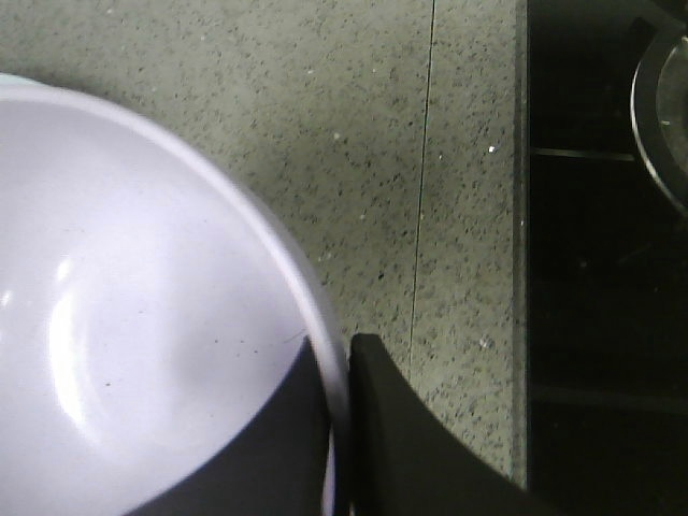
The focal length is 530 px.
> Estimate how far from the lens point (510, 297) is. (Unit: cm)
The depth is 29 cm.
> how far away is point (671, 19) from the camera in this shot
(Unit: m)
About 0.33 m from the camera.
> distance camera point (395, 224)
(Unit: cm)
Approximately 30 cm.
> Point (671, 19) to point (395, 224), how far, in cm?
The distance is about 22 cm.
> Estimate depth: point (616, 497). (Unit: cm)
24 cm or so.
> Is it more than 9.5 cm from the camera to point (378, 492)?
no
